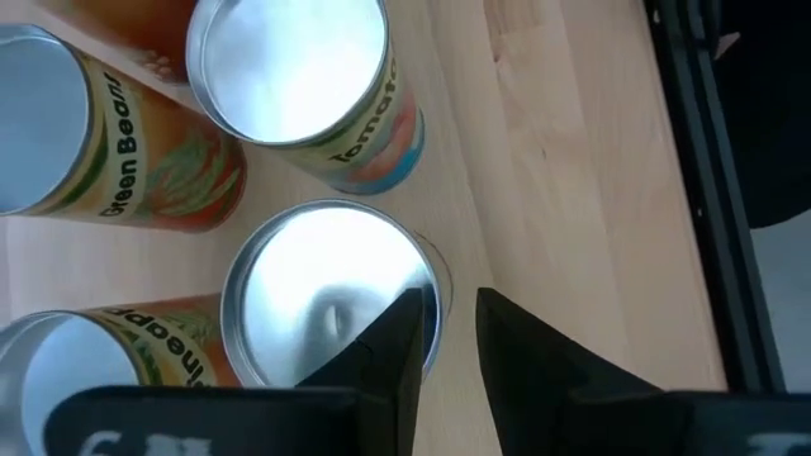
(1) Would moving the gripper left in the camera's view bring it closer to the silvery lid at (285, 56)?
Solution: yes
(2) Suppose a hand presses on the camera-view right side of the can at (297, 80) and shoves it sideways; will the can at (297, 80) go away from the gripper or toward the gripper?
Solution: away from the gripper
